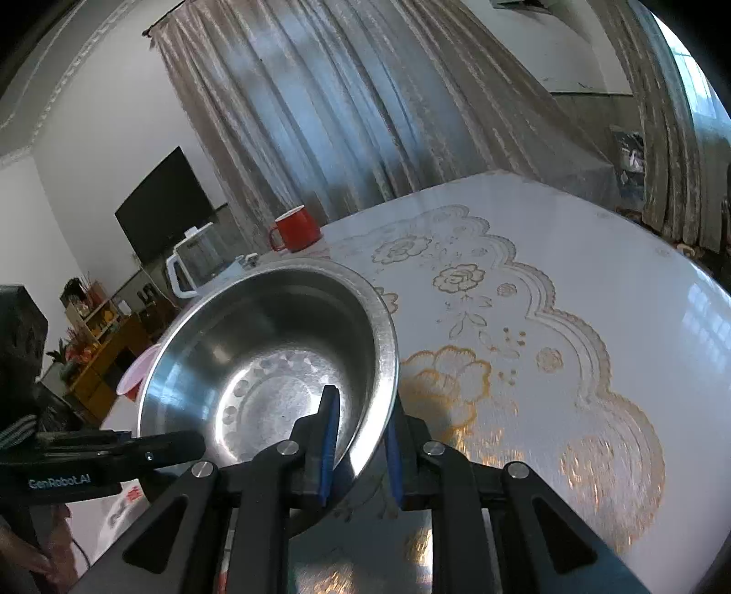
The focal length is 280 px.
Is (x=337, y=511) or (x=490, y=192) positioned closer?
(x=337, y=511)

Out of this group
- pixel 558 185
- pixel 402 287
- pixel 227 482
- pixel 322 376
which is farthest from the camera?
pixel 558 185

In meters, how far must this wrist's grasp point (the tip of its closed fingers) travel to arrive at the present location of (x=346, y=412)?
0.03

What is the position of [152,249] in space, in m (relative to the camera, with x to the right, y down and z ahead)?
(-1.790, -0.601, 1.900)

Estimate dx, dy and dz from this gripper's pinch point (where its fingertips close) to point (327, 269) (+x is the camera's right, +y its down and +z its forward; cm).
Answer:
(-2.0, -6.5, 3.3)

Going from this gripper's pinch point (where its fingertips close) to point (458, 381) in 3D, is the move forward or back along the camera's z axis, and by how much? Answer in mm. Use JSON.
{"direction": "forward", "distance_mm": 55}

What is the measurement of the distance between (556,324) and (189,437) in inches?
10.35

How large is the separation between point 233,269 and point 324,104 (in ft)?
4.41

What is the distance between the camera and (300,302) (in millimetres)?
180

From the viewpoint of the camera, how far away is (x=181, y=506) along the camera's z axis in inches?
1.97

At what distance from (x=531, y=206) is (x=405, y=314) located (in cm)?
29.2

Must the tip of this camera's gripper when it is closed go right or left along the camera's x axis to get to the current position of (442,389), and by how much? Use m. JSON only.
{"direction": "right", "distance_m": 0.057}

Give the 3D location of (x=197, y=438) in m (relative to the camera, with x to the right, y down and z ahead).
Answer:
(-0.095, 0.070, 0.134)

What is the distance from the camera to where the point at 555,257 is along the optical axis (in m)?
0.24

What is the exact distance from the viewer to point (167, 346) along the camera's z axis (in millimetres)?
160

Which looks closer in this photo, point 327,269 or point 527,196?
point 327,269

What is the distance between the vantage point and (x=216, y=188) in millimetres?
1677

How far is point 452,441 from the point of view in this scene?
5.96 inches

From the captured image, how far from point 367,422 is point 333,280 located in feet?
0.28

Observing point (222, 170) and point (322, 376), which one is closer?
point (322, 376)

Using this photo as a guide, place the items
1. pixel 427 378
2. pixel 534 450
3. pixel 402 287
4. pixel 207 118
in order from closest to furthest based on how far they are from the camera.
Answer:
pixel 534 450 → pixel 427 378 → pixel 402 287 → pixel 207 118

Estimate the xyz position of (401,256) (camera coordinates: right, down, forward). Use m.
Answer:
(0.059, -0.087, 0.381)

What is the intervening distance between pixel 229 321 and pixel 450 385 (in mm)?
162

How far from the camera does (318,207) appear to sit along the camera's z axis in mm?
1691

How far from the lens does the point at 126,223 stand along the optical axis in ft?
5.72

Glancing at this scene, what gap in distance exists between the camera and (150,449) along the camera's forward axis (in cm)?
10.4

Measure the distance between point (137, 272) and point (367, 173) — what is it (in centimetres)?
228.6
